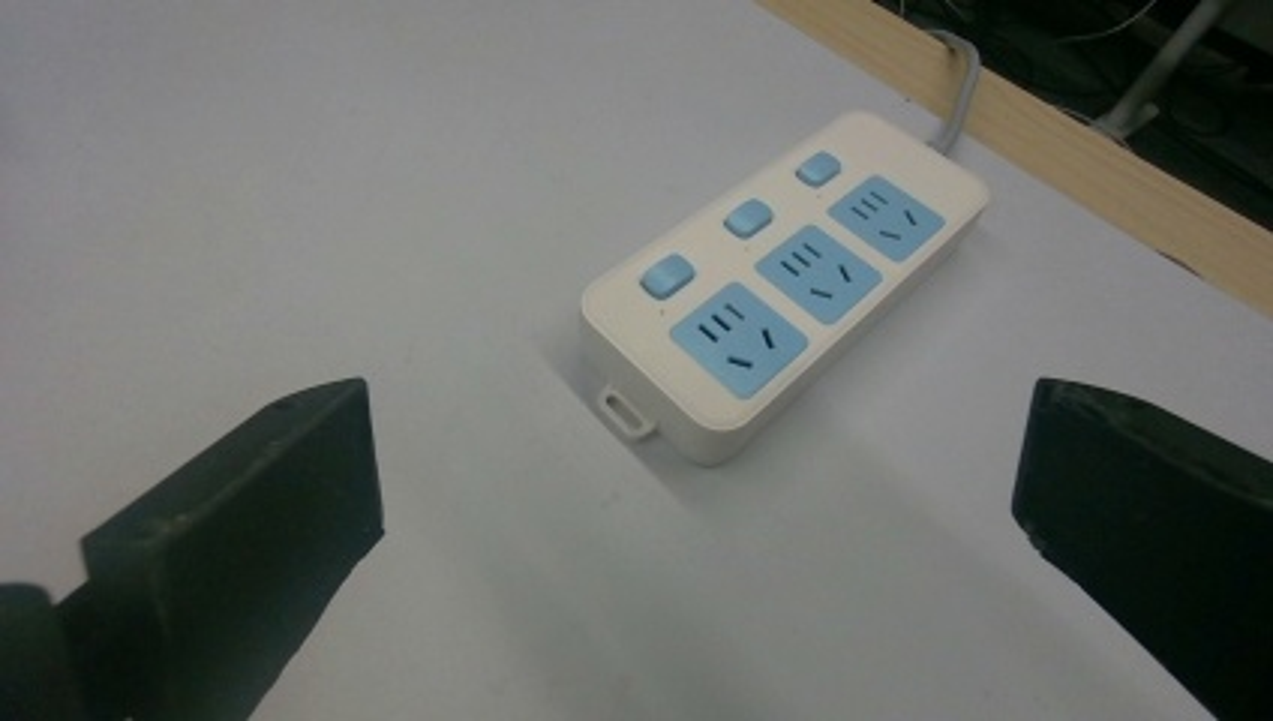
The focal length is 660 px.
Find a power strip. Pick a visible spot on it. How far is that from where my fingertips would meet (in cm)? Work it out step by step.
Where the fingertips would meet: at (687, 397), depth ≈ 11.2 cm
Power strip: at (722, 316), depth ≈ 21.3 cm
Forward = object depth - fingertip depth = 21.3 - 11.2 = 10.1 cm
Right of the fingertips ≈ 1.9 cm
Down from the fingertips ≈ -2.0 cm
Distance = sqrt(forward^2 + right^2 + down^2) = sqrt(10.1^2 + 1.9^2 + (-2.0)^2) = 10.5 cm
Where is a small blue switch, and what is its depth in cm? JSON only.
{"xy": [671, 274], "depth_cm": 21.9}
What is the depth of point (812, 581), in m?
0.20
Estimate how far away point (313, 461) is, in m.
0.08
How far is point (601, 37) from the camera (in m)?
0.34
